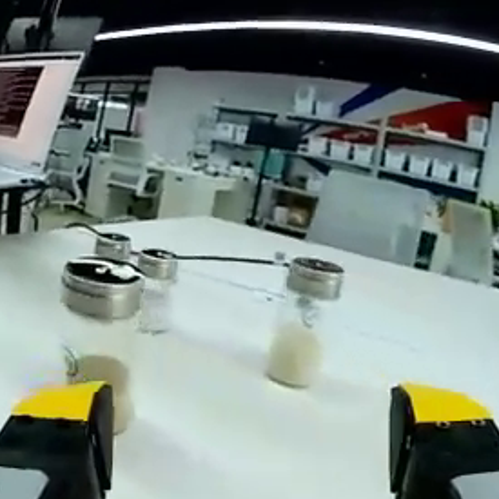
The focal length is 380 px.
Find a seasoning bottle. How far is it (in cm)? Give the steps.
Location: (313, 280)
Opposite edges: (278, 316), (326, 328)
Size in pixels = sqrt((326 - 278)^2 + (328 - 316)^2) = 49 px
True size: about 4.7 cm
Depth = focal length * true size / size in pixels = 380 * 4.7 / 49 = 36.4 cm
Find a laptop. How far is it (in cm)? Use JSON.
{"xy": [0, 146], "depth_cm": 63.6}
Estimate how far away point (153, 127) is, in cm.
594.2
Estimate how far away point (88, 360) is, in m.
0.215
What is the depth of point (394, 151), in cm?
480.4
